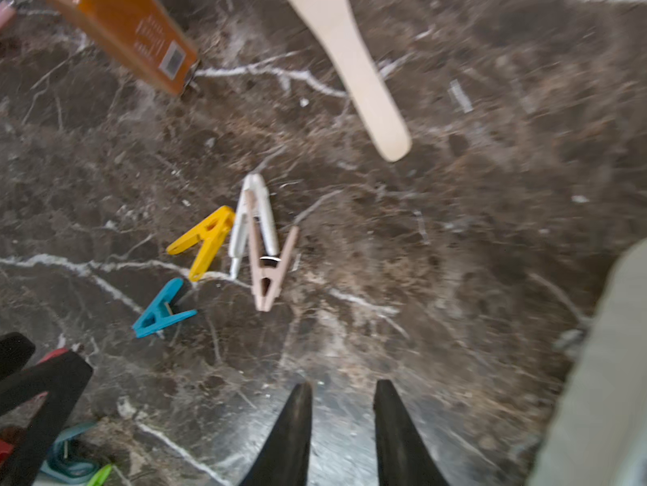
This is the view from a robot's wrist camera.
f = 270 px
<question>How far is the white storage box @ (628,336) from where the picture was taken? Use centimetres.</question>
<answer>12.3 cm</answer>
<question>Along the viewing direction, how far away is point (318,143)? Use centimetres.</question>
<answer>21.2 cm</answer>
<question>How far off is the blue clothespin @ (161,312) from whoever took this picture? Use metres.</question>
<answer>0.211 m</answer>
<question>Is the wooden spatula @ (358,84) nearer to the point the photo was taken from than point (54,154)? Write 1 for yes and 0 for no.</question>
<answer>1</answer>
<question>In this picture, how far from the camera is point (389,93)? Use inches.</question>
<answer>8.1 in</answer>
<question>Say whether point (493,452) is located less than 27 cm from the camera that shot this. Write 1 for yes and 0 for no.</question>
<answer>1</answer>
